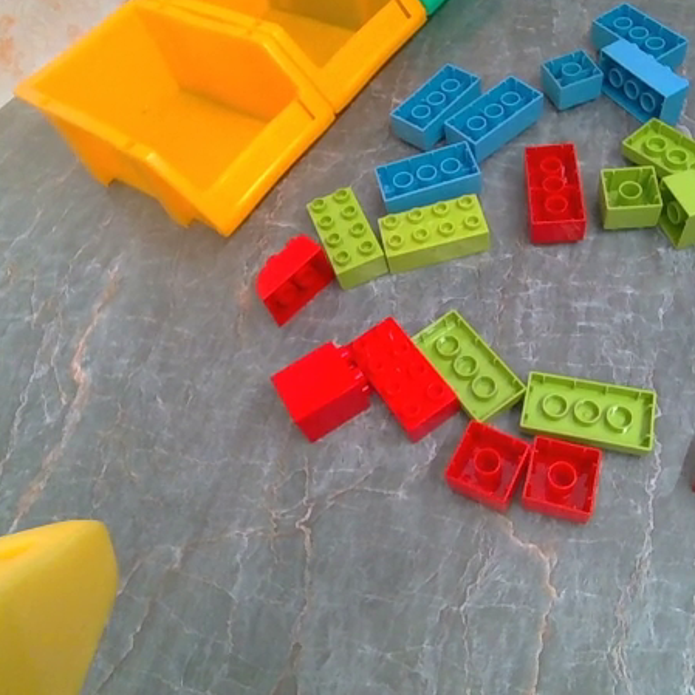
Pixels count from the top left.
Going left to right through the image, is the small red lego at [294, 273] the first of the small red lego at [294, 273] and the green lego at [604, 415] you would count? Yes
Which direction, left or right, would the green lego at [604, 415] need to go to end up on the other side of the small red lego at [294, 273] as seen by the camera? Left
